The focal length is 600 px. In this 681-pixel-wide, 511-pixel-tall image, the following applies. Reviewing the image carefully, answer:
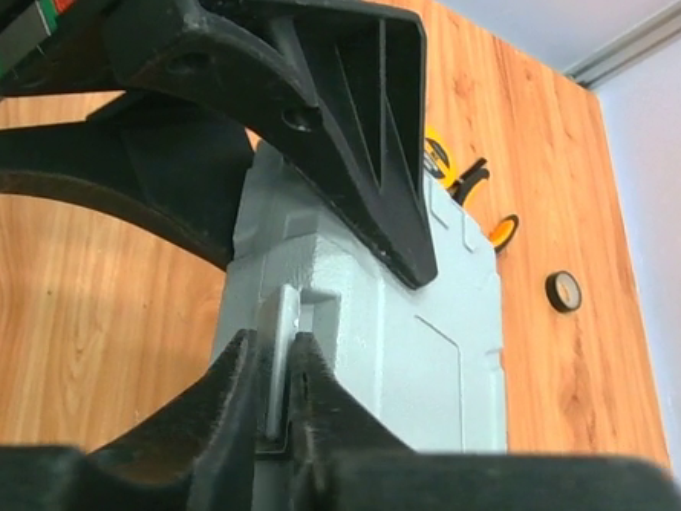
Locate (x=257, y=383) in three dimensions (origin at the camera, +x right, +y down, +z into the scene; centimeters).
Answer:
(-1.8, 2.8, 12.7)

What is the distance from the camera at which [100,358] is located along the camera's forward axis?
33.6cm

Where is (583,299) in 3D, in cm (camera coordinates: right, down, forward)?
(26.3, 4.8, 66.0)

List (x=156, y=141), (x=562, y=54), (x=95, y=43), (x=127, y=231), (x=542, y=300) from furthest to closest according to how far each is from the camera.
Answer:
(x=562, y=54), (x=542, y=300), (x=127, y=231), (x=156, y=141), (x=95, y=43)

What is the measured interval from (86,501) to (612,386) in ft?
2.248

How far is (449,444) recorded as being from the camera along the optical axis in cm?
18.4

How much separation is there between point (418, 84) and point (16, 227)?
0.857 ft

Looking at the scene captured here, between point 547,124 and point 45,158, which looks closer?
point 45,158

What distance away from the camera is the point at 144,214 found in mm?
176

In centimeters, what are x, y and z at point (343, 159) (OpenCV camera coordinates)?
(0.1, -2.3, 14.6)

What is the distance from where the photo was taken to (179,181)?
183mm

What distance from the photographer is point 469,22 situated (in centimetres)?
70.3

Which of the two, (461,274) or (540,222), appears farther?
(540,222)

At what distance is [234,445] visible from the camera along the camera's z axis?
84mm

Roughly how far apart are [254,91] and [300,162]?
0.028 m

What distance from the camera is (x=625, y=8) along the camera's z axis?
0.756 metres

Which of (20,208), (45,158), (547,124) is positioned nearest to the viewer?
(45,158)

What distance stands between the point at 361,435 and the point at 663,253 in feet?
2.475

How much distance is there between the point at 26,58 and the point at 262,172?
0.270 feet

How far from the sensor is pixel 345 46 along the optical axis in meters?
0.162

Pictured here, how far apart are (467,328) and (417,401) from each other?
0.045m

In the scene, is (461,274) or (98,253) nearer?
(461,274)

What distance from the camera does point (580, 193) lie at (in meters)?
0.728
